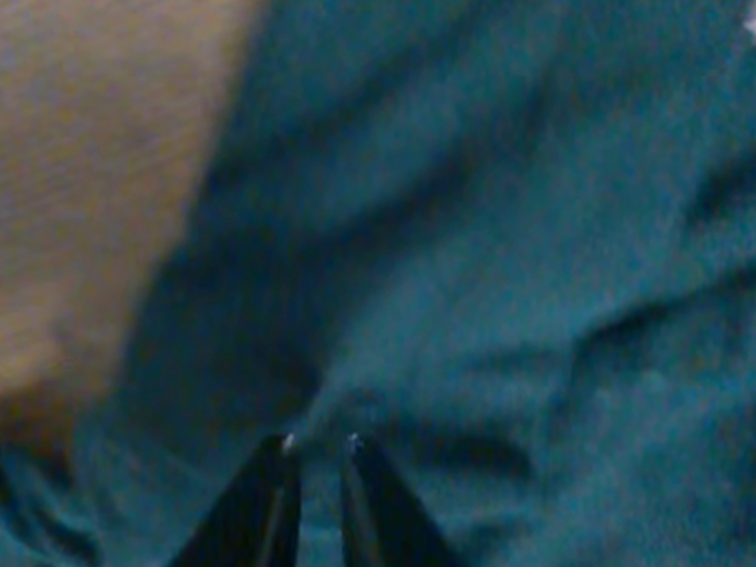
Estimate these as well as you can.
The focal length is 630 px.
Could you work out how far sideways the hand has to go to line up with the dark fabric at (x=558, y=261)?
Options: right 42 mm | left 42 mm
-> right 42 mm
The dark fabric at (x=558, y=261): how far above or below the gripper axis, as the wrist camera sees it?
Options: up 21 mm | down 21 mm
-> up 21 mm
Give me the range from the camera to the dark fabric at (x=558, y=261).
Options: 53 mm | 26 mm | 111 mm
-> 111 mm
